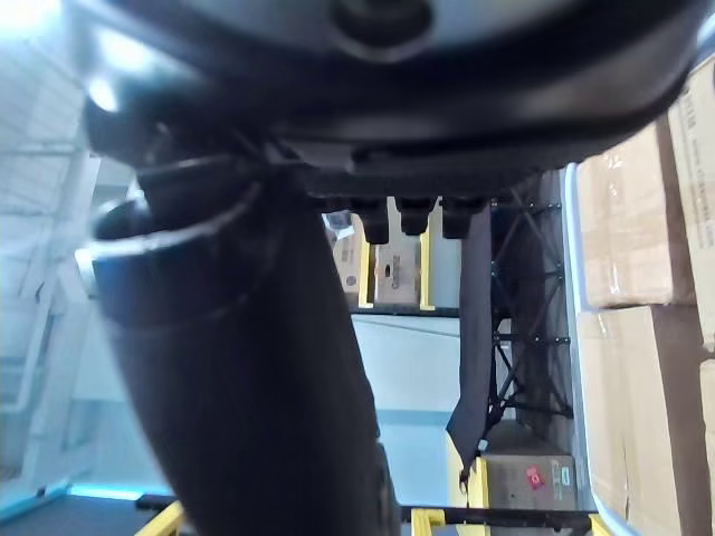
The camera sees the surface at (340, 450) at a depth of 3 inches.
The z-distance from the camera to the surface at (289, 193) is 2 inches.
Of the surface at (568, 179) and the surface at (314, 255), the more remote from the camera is the surface at (568, 179).
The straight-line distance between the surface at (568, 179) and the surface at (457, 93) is 22 inches.
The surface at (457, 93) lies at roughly 2 inches from the camera.
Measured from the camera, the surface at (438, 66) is 2 inches away.
